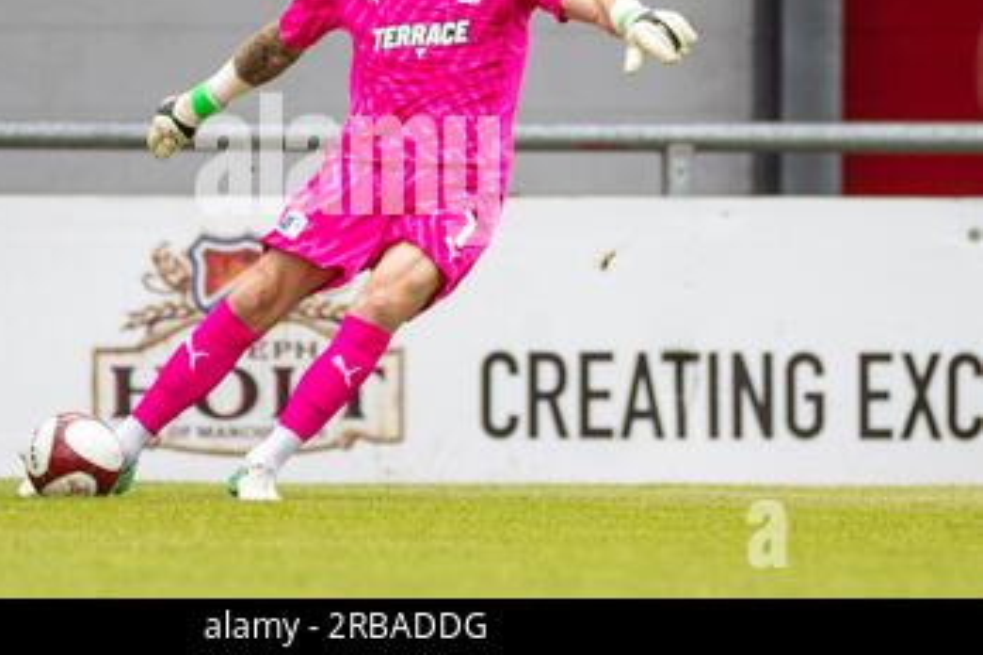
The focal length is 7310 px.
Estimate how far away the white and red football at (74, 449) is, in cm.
1918.7
